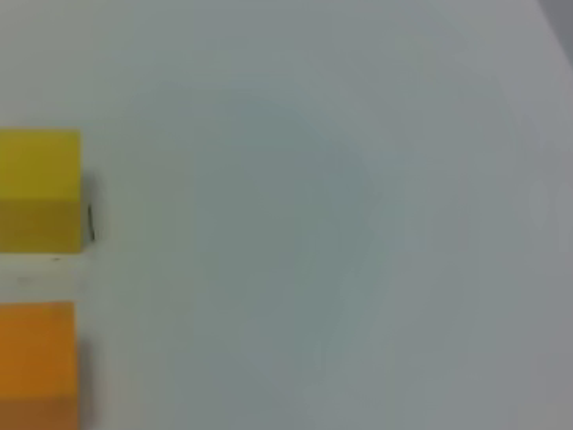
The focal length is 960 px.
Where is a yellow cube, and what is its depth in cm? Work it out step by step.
Position in the image: (33, 164)
Edge pixels: (33, 129), (33, 252)
Apparent span = 252 - 129 = 123 px
Physical span: about 5.5 cm
Distance = focal length * physical span / apparent span = 960 * 5.5 / 123 = 42.9 cm
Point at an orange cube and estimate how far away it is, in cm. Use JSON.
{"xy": [21, 345], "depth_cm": 35.8}
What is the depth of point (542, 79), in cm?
55.2
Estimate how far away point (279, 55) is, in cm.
54.0
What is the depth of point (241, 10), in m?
0.559
